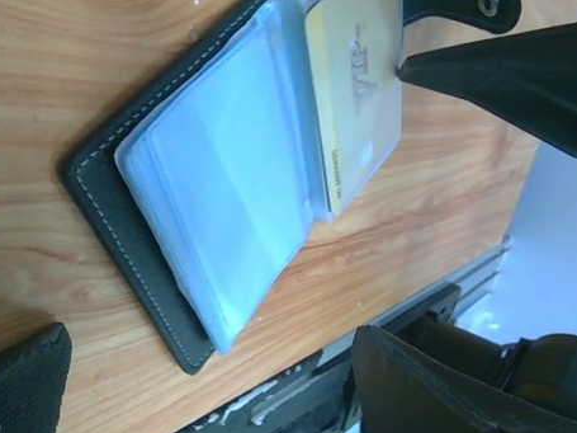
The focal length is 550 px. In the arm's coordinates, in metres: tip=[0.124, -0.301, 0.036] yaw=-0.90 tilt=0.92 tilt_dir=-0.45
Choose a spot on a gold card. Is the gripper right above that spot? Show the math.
Gold card: at (355, 20)
Where the gripper would land: (142, 301)
Gap right in the image ≈ 0.088 m
Gap up in the image ≈ 0.073 m
Image right, in the arm's axes = (cos(yaw), sin(yaw)) = (cos(-0.90), sin(-0.90)) = (0.622, -0.783)
Image up, in the arm's axes = (-sin(yaw), cos(yaw)) = (0.783, 0.622)
Move = gap right * image right + gap up * image up = 0.088 * (0.622, -0.783) + 0.073 * (0.783, 0.622) = (0.112, -0.023) m
Target = tip + move = (0.124, -0.301) + (0.112, -0.023) = (0.236, -0.324) m
Length of the move = sqrt(0.112^2 + (-0.023)^2) = 0.114 m
Lined up (within 0.02 m)? 0.114 >= 0.02, so no
